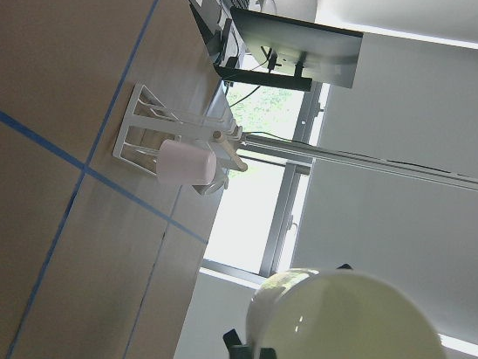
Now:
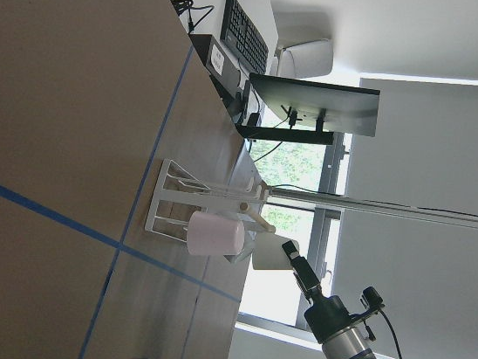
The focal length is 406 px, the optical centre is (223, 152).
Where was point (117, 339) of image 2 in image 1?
[80, 263]
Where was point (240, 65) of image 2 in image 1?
[221, 2]
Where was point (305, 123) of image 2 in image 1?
[284, 69]
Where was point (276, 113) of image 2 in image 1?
[255, 56]
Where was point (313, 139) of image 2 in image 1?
[291, 83]
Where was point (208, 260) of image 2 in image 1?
[178, 197]
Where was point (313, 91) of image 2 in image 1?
[295, 30]
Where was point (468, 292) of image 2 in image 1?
[424, 248]
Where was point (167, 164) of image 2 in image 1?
[139, 89]
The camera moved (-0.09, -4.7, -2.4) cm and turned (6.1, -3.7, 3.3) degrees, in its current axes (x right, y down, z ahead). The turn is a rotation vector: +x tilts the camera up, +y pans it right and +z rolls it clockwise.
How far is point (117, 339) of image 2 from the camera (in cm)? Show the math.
Same point in image 1: (80, 263)
Lens distortion: small
Without the rotation = (80, 263) rotated by (-6.1, 3.7, -3.3) degrees = (112, 316)
Disparity in y = 316 - 339 = -23 px
Pixels from centre = 316 - 152 = 164 px
Depth = (focal length × move down - pixels from centre × move ahead) / disparity = (406 × (-4.7) - 164 × (-2.4)) / (-23) = (-1908.2 - (-393.6)) / (-23) = -1514.6 / (-23) = 65.9 cm
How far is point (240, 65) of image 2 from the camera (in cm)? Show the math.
Same point in image 1: (221, 2)
Lens distortion: small
Without the rotation = (221, 2) rotated by (-6.1, 3.7, -3.3) degrees = (240, 49)
Disparity in y = 49 - 65 = -16 px
Pixels from centre = 49 - 152 = -103 px
Depth = (focal length × move down - pixels from centre × move ahead) / disparity = (406 × (-4.7) - (-103) × (-2.4)) / (-16) = (-1908.2 - 247.2) / (-16) = -2155.4 / (-16) = 134.7 cm
